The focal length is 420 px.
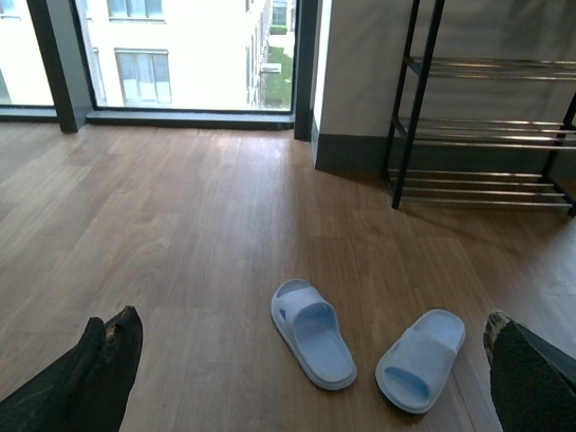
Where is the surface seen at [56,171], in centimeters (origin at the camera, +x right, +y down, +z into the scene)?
(-69.7, -13.4, 124.3)

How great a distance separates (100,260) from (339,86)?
0.745m

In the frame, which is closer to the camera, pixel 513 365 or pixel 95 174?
pixel 513 365

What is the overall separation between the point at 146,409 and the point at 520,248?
843 mm

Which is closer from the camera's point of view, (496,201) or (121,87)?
(496,201)

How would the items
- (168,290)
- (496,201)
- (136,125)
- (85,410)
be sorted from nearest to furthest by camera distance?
(85,410) → (168,290) → (496,201) → (136,125)

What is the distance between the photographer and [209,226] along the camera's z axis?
39.57 inches

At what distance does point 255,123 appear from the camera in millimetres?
1567

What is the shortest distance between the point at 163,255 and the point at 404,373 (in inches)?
21.42

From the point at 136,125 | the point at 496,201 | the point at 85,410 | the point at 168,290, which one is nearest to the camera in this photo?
the point at 85,410

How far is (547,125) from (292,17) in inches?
34.32

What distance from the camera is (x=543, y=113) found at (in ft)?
3.900

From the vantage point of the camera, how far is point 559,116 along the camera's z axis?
3.910ft

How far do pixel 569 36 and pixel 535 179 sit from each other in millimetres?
383

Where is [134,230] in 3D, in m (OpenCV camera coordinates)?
(-0.361, 0.035, 0.979)

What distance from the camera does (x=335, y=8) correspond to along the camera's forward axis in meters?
1.042

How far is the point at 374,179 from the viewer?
124.9 cm

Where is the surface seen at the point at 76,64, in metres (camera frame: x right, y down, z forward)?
(-0.752, -0.538, 1.484)

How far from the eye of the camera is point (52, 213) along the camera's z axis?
103.5cm

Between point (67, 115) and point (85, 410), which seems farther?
point (67, 115)

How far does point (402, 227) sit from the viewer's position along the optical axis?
102.4cm

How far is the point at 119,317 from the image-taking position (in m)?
0.086

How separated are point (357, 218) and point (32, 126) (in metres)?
1.305
